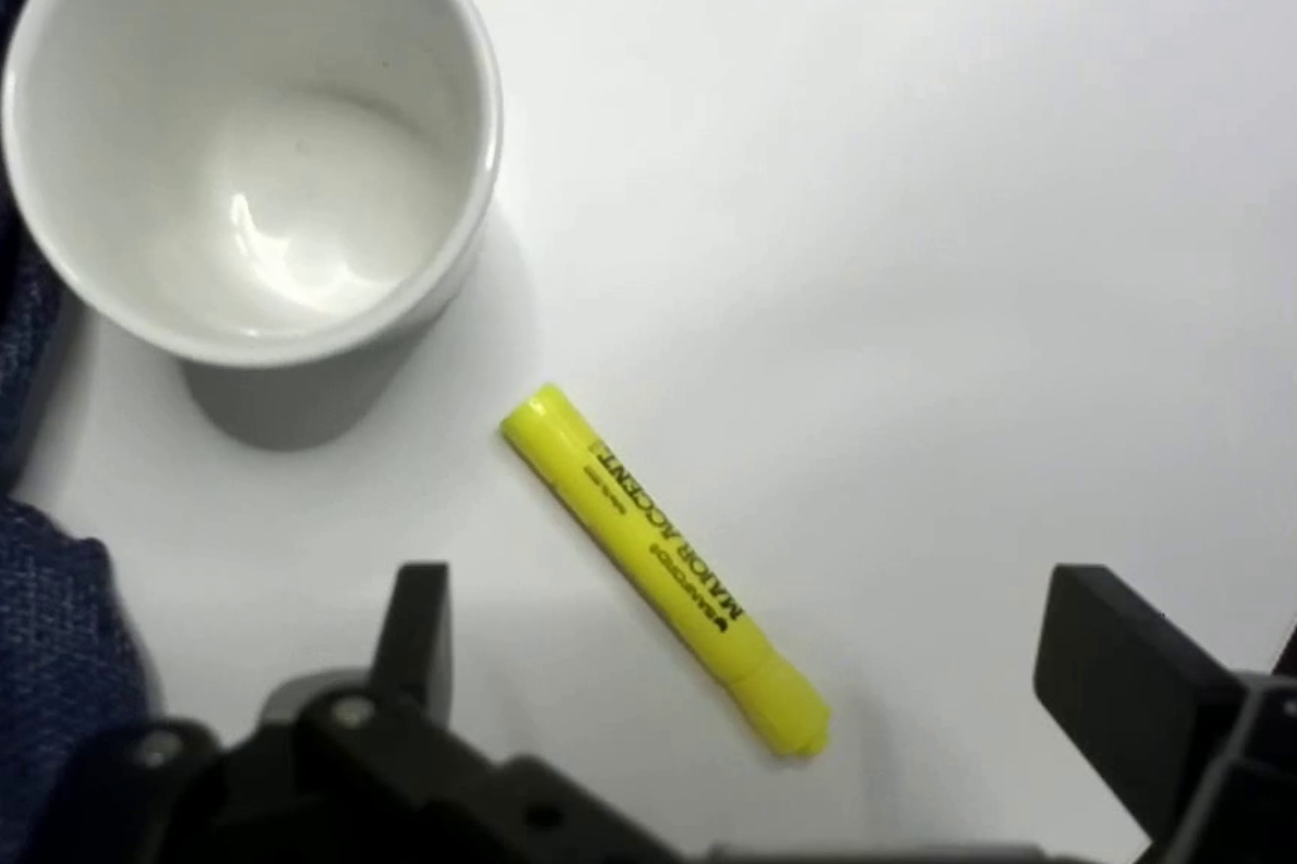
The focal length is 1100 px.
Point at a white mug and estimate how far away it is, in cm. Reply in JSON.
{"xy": [251, 79], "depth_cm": 27.3}
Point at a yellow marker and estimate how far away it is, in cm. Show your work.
Position in the image: (550, 435)
Opposite edges: (524, 404), (820, 749)
Size in pixels = √((820 - 524)² + (749 - 404)²) = 455 px
Actual size ≈ 11.9 cm
Depth = focal length · actual size / size in pixels = 1100 · 11.9 / 455 = 28.8 cm
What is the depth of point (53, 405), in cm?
29.7
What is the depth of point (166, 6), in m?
0.23
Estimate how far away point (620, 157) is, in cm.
29.4
